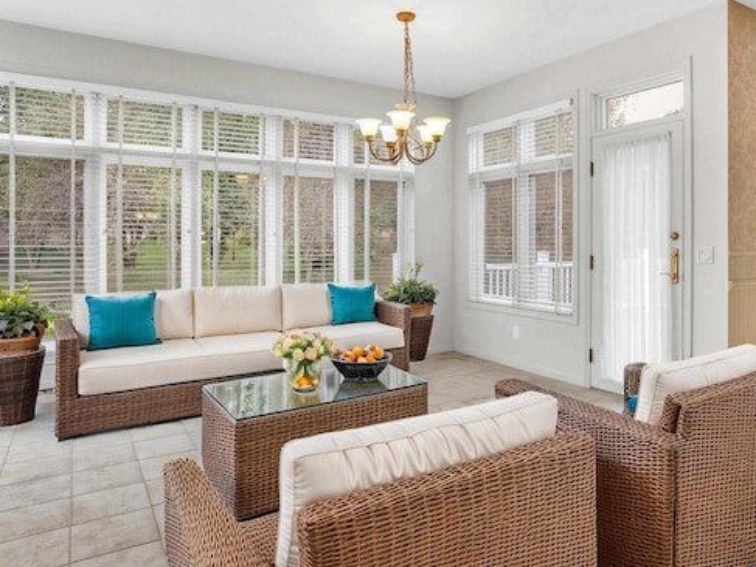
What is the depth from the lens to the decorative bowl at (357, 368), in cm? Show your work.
Opposite edges: (333, 365), (391, 360)
Actual size across the line of sight ≈ 32.3 cm
Size in pixels = √((391 − 333)² + (365 − 360)²) = 58 px
Focal length ≈ 550 px
Distance from the camera = focal length × actual size / size in pixels = 550 × 32.3 / 58 = 306.3 cm
